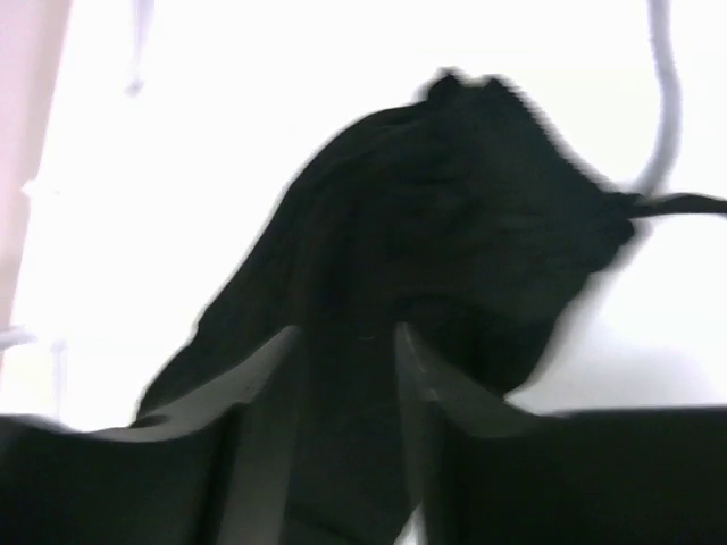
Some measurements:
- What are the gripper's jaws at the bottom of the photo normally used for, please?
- Grasping and holding objects
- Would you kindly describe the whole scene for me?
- A dark, rumpled piece of fabric lies across a bright white surface, with a thin dark strap-like piece reaching towards the right edge. Two blurry dark gripper jaws come in from the bottom corners. A few pale, slender shapes are visible near the top and left edges.
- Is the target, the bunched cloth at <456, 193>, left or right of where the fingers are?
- Right.
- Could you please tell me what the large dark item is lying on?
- A bright white surface
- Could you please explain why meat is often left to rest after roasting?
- Resting helps the meat hold on to its juices when it is carved.
